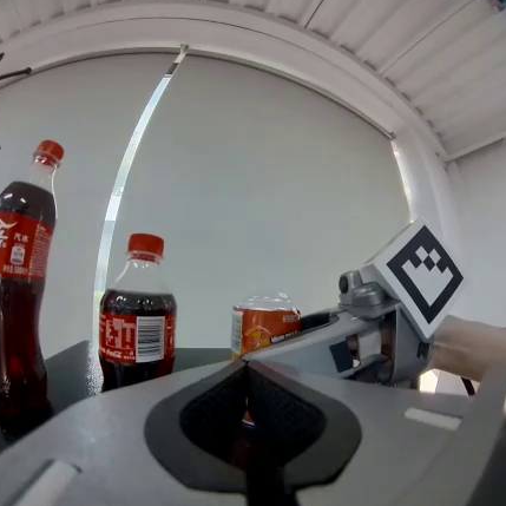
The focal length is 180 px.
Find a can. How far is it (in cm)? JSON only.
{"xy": [264, 327], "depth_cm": 13.6}
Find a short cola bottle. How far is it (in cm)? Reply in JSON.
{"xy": [137, 324], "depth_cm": 10.4}
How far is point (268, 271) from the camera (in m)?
0.646
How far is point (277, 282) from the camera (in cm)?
65.3
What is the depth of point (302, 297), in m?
0.679
